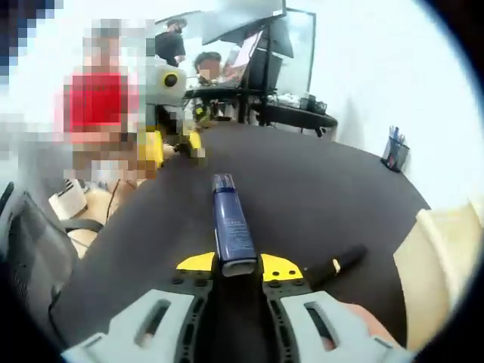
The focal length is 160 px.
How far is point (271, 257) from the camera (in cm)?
10.1
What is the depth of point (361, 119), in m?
0.666
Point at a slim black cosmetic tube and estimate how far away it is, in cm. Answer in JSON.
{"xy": [336, 265], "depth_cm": 11.1}
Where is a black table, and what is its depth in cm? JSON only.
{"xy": [302, 197], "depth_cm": 21.2}
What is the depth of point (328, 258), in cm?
13.1
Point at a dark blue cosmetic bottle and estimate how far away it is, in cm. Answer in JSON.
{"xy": [231, 223], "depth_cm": 12.6}
